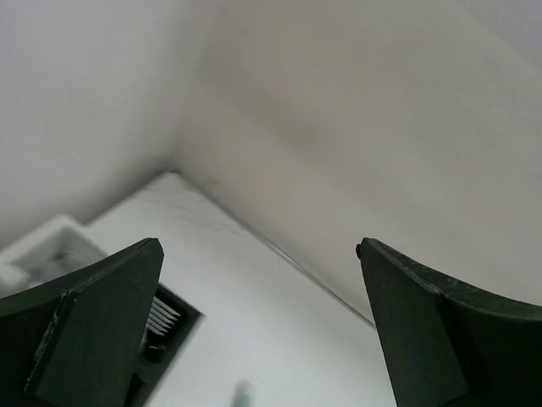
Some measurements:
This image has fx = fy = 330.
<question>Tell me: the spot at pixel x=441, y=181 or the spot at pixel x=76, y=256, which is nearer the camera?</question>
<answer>the spot at pixel x=76, y=256</answer>
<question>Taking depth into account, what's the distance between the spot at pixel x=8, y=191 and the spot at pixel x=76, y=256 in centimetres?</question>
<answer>11.1 centimeters</answer>
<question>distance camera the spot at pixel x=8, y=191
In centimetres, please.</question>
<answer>40.0 centimeters</answer>
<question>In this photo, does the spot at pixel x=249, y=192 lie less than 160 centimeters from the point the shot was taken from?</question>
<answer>yes</answer>
